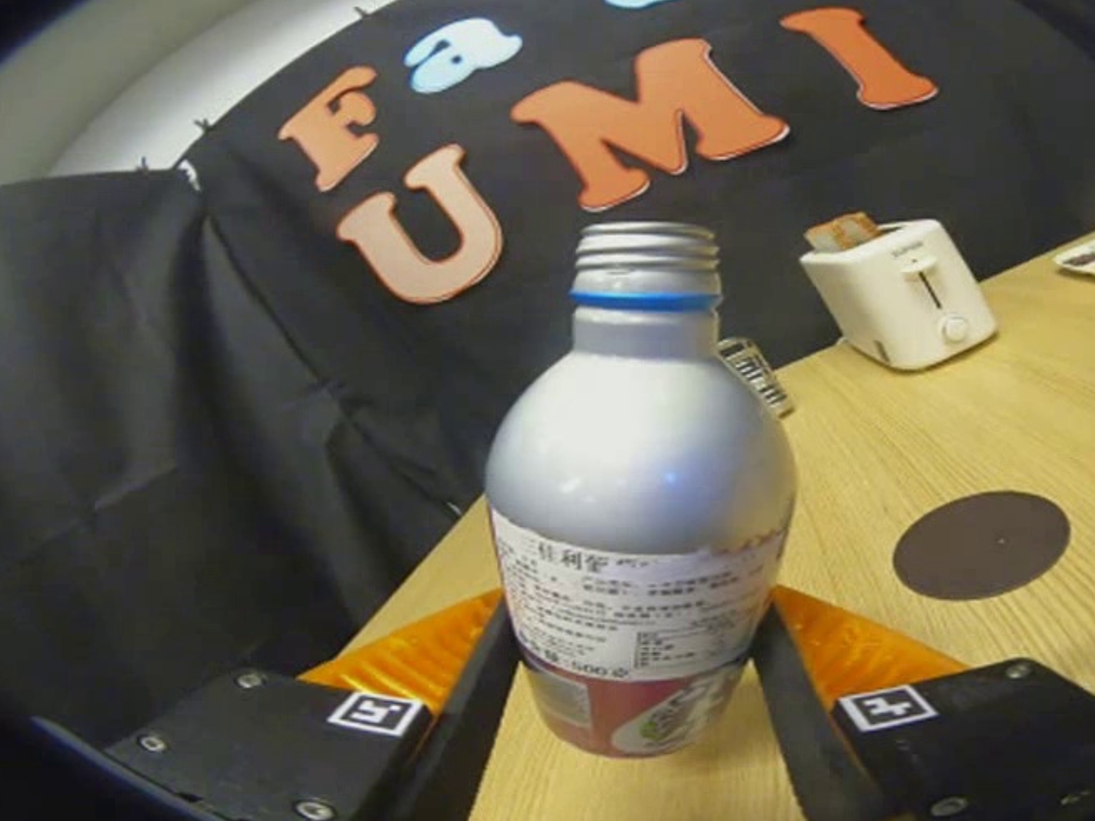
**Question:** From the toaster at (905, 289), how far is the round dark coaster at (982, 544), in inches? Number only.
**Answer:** 12.4

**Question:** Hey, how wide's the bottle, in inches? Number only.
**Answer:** 2.4

